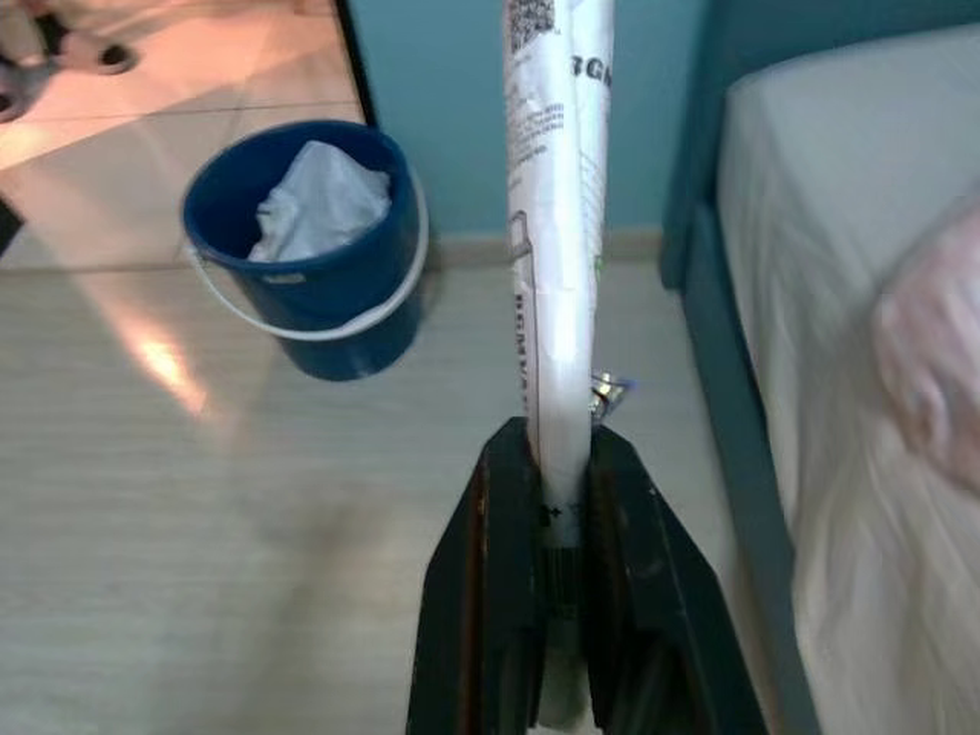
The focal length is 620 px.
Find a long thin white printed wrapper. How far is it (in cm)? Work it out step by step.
Pixel: (553, 264)
Edge pixels: (514, 275), (592, 270)
Span in the image = sqrt((592 - 514)^2 + (275 - 270)^2) = 78 px
Physical span: about 1.1 cm
Distance = focal length * physical span / span in the image = 620 * 1.1 / 78 = 8.7 cm
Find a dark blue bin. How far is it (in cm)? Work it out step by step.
Pixel: (348, 322)
Edge pixels: (286, 125), (339, 380)
Span in the image = sqrt((339 - 286)^2 + (380 - 125)^2) = 260 px
Physical span: about 36.5 cm
Distance = focal length * physical span / span in the image = 620 * 36.5 / 260 = 87.0 cm
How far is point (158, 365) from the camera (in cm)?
98.1
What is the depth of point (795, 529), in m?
0.51
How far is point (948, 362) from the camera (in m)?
0.32
